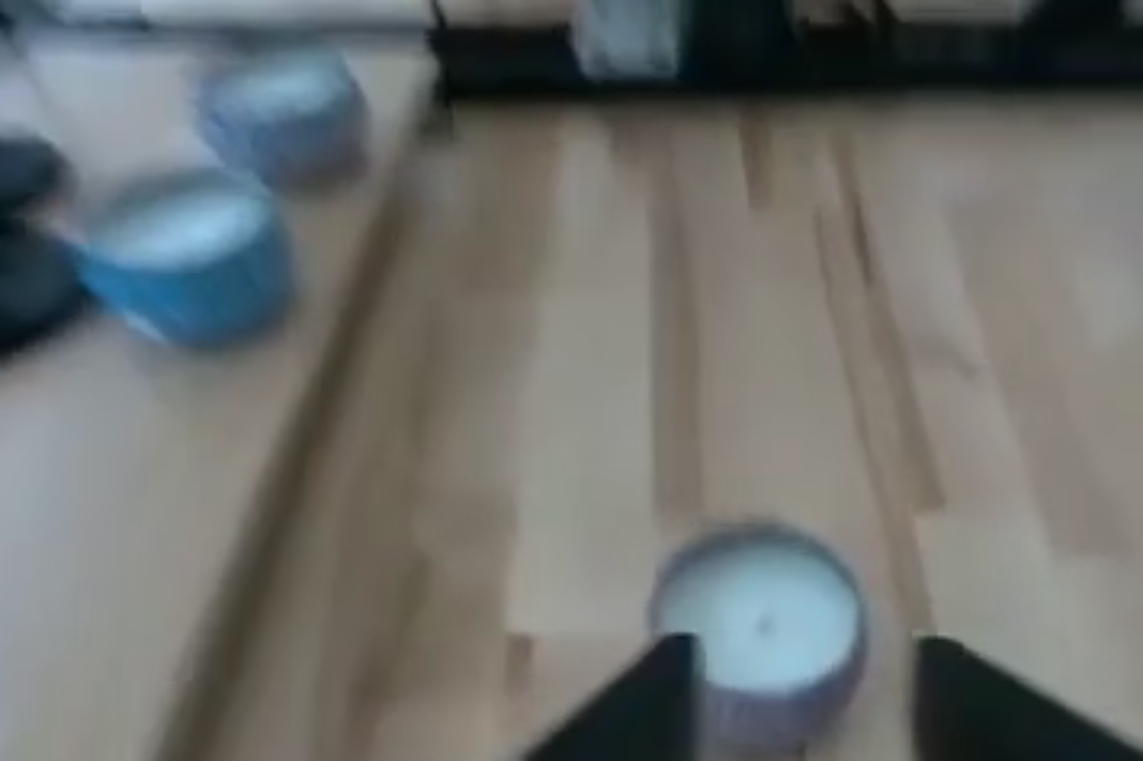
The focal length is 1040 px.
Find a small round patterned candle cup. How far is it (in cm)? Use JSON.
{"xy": [759, 589], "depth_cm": 29.6}
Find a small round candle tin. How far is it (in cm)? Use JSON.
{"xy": [280, 97], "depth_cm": 37.8}
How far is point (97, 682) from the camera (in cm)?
25.3
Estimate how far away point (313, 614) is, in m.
0.320
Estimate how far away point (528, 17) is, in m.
0.562
